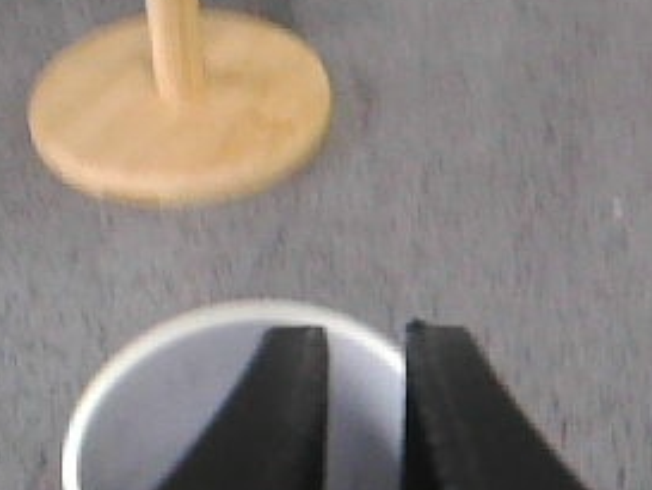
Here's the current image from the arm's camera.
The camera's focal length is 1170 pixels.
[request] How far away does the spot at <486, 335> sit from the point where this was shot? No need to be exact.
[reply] About 42 centimeters from the camera.
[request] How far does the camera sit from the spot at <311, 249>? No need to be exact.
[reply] Its depth is about 45 centimeters.
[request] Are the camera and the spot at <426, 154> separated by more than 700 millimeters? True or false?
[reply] false
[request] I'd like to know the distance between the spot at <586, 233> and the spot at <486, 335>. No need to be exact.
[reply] Somewhere around 7 centimeters.
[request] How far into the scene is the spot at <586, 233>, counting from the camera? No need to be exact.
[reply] That's 46 centimeters.
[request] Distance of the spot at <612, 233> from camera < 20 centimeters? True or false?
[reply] false
